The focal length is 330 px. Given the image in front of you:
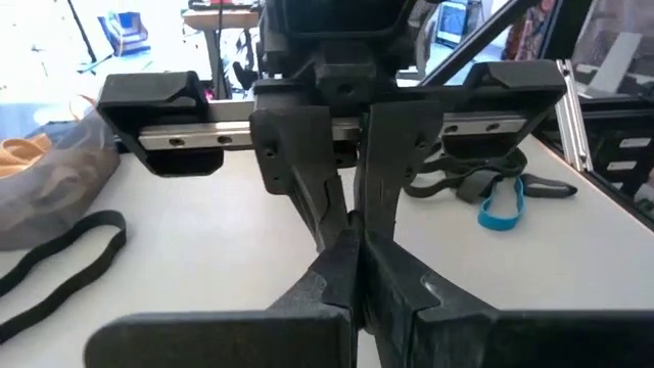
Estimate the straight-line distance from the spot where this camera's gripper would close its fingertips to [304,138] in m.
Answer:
0.046

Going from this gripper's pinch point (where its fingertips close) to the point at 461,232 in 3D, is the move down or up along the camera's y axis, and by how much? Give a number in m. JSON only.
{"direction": "down", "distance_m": 0.026}

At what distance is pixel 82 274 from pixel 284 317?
0.323m

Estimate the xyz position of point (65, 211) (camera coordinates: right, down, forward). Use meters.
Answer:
(-0.277, 0.025, 0.344)

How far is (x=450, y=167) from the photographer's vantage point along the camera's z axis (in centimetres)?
39.4

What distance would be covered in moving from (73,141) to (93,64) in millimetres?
3797

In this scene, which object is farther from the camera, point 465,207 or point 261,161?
point 465,207

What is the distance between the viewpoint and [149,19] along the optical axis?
3.415 m

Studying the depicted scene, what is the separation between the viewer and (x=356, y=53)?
5.15 inches

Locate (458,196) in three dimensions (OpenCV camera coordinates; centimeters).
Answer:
(14.3, 1.0, 37.0)

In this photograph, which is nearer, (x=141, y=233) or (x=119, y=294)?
(x=119, y=294)

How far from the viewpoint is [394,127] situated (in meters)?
0.130

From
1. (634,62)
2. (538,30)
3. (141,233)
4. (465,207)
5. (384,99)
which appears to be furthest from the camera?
(634,62)

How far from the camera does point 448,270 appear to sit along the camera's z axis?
0.946ft

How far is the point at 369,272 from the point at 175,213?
0.322 m

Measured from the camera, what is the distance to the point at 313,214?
129mm

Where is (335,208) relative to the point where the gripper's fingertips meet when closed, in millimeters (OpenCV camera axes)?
(-8, -11, 15)

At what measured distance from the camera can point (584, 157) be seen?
0.421 metres

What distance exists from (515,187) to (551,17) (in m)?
0.238

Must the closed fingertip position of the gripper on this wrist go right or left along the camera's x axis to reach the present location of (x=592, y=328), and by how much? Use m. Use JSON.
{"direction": "right", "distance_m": 0.018}

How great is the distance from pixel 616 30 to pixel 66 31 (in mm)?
4214

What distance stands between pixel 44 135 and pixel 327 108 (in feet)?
1.433

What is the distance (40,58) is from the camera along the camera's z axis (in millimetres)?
3103

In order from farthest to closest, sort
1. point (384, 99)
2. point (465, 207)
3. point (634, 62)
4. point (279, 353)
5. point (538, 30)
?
point (634, 62) → point (538, 30) → point (465, 207) → point (384, 99) → point (279, 353)

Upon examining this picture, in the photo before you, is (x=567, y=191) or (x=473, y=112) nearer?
(x=473, y=112)

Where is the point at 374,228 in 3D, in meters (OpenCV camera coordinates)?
(0.017, 0.016, 0.126)

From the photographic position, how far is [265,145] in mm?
134
